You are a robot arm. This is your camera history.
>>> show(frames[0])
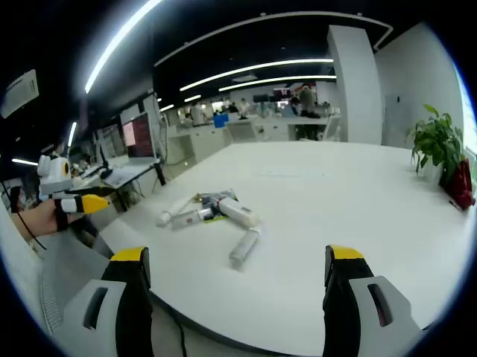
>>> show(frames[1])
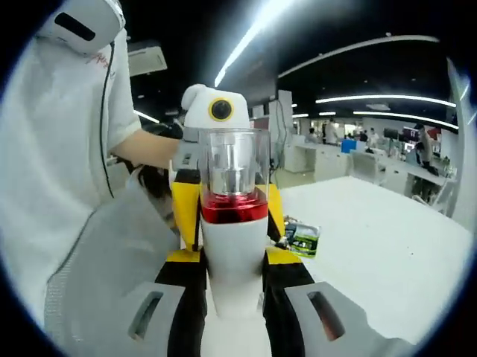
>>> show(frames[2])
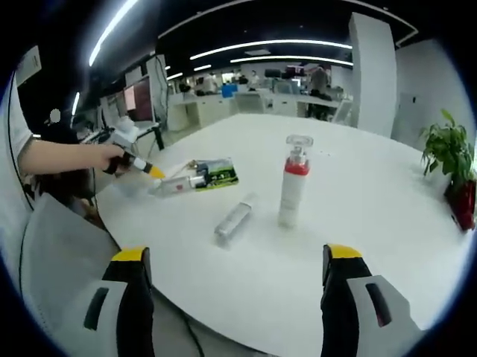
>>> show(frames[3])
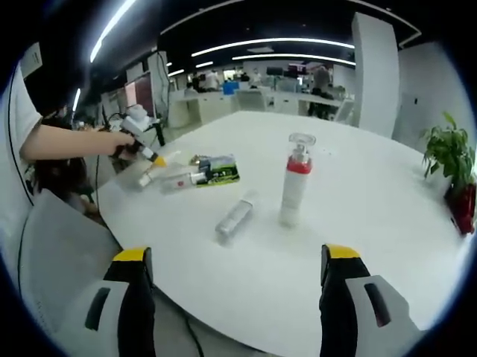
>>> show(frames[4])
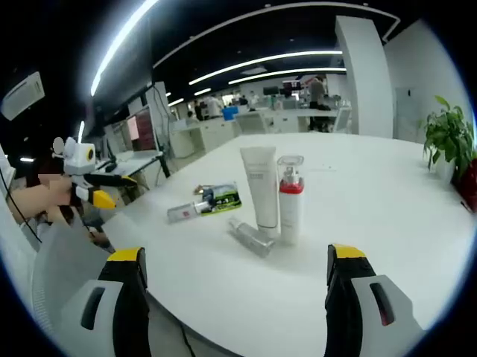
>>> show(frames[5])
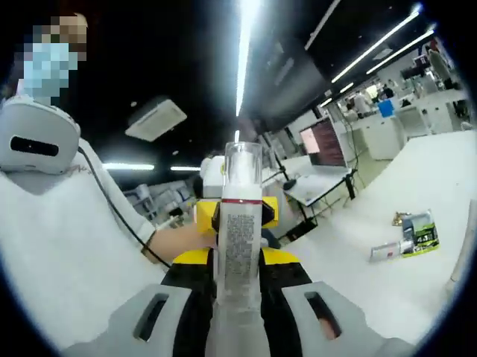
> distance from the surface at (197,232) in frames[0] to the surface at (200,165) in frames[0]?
Somewhere around 600 mm.
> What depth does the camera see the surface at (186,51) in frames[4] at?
I'd say 2805 mm.
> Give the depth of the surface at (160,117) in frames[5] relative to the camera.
Close to 2243 mm.
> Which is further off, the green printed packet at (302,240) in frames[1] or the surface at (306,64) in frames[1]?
The surface at (306,64) in frames[1] is farther.
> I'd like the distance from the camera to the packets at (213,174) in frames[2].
Close to 464 mm.
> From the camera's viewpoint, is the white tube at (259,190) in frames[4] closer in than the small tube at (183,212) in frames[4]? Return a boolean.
True
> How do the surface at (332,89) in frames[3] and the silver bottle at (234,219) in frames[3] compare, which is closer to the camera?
The silver bottle at (234,219) in frames[3] is in front.
